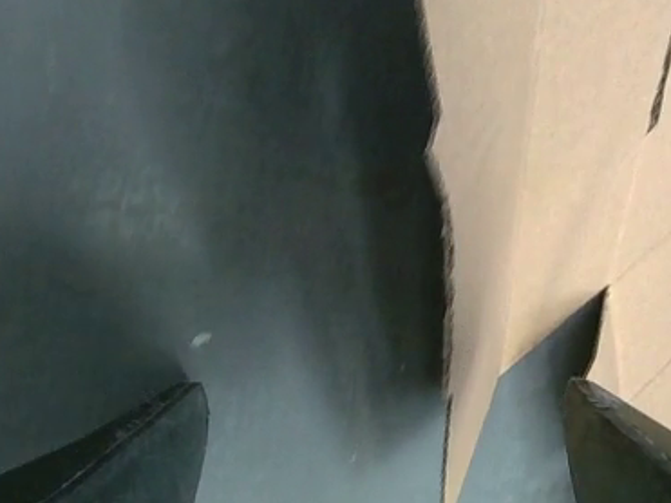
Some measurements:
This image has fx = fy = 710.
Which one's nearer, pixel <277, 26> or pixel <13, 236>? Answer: Pixel <13, 236> sits closer.
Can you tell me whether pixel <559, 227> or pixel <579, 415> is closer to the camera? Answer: Should be pixel <579, 415>.
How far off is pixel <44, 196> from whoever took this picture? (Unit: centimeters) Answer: I'd say 12.8 cm.
